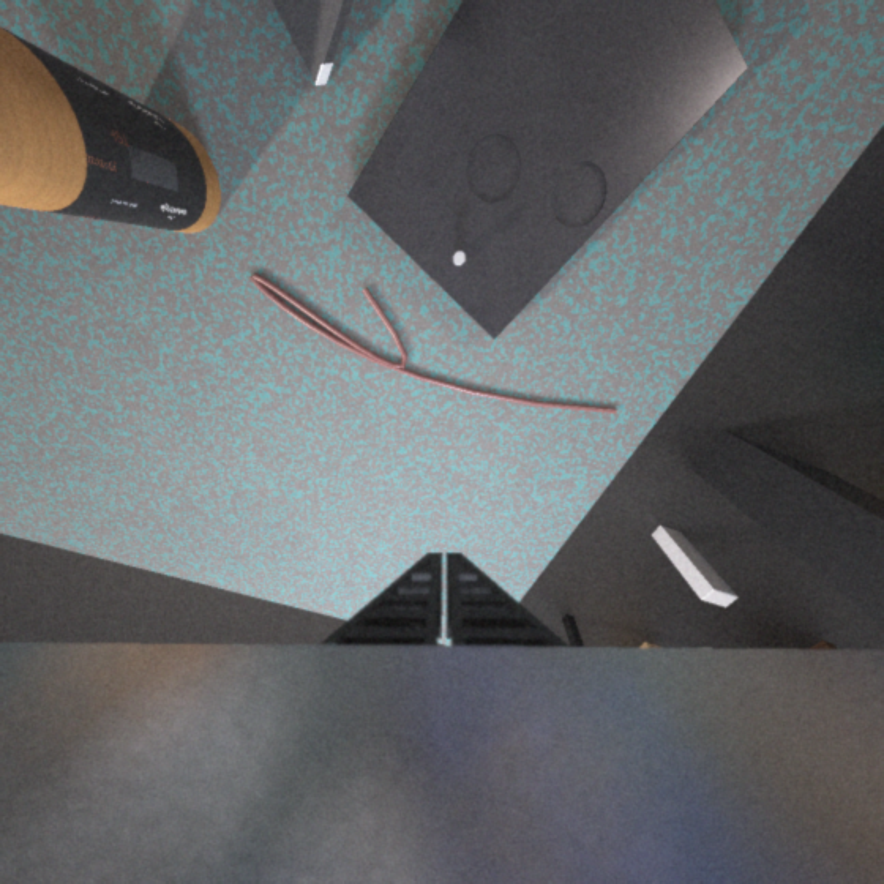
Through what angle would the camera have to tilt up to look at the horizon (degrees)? 62°
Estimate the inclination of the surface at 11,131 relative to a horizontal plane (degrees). 60°
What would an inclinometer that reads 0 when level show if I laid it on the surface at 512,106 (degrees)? 0°
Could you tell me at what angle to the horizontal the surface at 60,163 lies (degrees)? 90°
